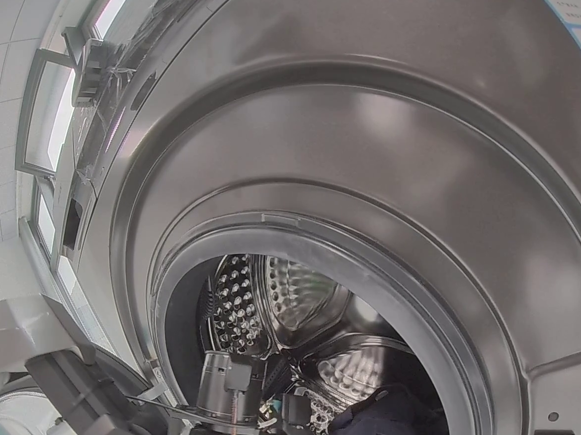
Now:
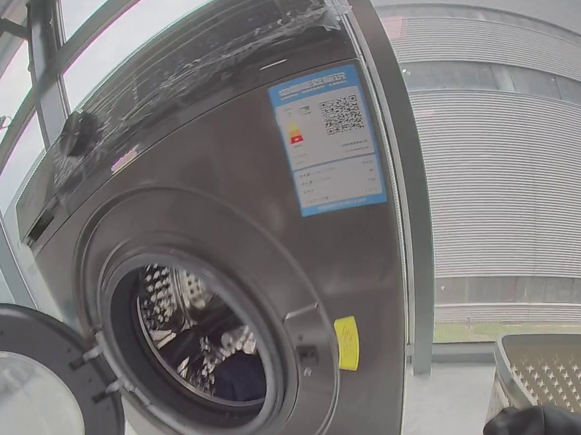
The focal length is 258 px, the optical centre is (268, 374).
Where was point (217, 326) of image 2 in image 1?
[313, 350]
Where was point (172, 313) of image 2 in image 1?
[256, 335]
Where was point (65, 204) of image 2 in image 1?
[88, 186]
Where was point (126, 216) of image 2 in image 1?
[168, 174]
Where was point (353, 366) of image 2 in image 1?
out of view
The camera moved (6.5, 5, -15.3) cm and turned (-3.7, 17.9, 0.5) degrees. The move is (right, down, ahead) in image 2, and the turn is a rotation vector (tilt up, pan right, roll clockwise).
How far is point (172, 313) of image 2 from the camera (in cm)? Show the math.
Same point in image 1: (256, 335)
Lens distortion: small
Corrected for the turn = (256, 335) rotated by (3.7, -17.9, -0.5) degrees = (170, 315)
Disparity in x = 170 - 172 = -2 px, too small to triangulate
Depth by eye ≈ 67.2 cm
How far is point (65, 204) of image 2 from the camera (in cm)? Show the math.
Same point in image 1: (88, 186)
Lens distortion: too large to triangulate
Depth by eye ≈ 26.0 cm
